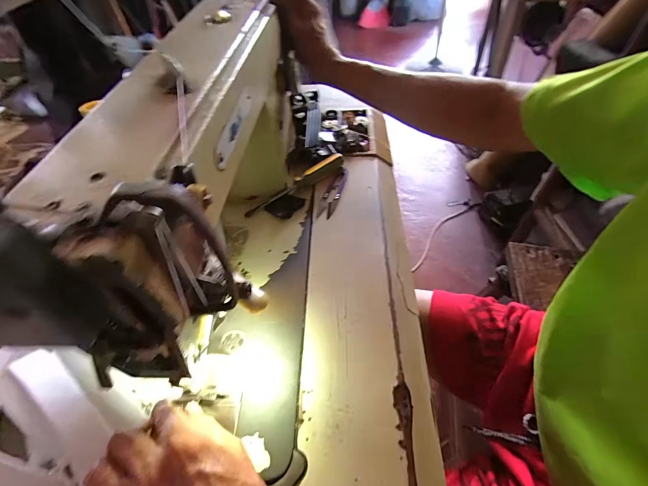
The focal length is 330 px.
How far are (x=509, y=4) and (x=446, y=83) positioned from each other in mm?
1511

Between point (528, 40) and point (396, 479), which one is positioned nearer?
point (396, 479)

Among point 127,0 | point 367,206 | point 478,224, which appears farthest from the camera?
point 478,224

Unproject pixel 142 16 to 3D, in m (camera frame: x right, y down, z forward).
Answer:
(-0.410, -0.510, 0.714)

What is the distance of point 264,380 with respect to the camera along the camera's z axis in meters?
0.32

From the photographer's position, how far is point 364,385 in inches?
11.99

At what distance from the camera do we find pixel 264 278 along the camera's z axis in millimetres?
385

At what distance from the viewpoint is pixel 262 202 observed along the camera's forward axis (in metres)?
0.48

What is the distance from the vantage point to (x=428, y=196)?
1616 millimetres

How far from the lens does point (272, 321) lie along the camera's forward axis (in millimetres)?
345

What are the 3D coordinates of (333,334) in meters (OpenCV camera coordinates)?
(0.009, 0.092, 0.335)

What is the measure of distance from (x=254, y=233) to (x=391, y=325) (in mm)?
212

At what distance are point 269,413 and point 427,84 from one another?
1.392 feet

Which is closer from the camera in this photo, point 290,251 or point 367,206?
point 290,251

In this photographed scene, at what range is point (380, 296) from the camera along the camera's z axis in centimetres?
36.0

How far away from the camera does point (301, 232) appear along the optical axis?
0.43m

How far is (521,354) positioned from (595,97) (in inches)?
13.69

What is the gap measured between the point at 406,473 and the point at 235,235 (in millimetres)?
315

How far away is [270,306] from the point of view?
0.36 meters

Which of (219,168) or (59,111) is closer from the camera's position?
(219,168)

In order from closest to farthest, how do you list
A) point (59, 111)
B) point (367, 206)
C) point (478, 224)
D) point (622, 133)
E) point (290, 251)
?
point (622, 133), point (290, 251), point (367, 206), point (59, 111), point (478, 224)

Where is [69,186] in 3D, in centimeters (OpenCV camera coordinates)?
(-12.7, -2.8, 16.2)

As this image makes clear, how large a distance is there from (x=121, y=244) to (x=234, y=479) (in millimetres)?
177
